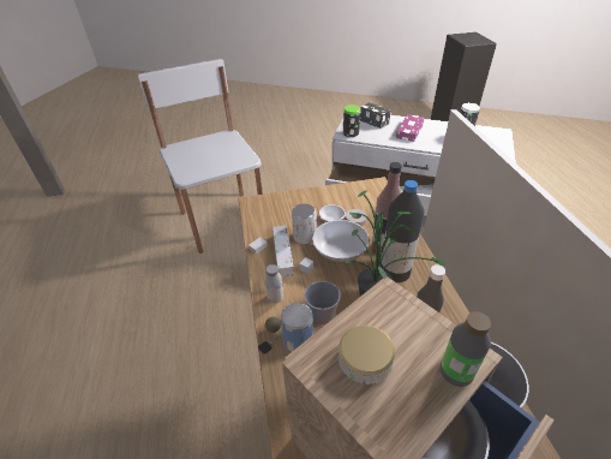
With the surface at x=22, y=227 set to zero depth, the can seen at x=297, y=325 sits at -1.50 metres.
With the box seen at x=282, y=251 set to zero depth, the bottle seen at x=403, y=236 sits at -0.17 metres.
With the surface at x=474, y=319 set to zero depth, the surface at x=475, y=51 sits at 1.98 metres.
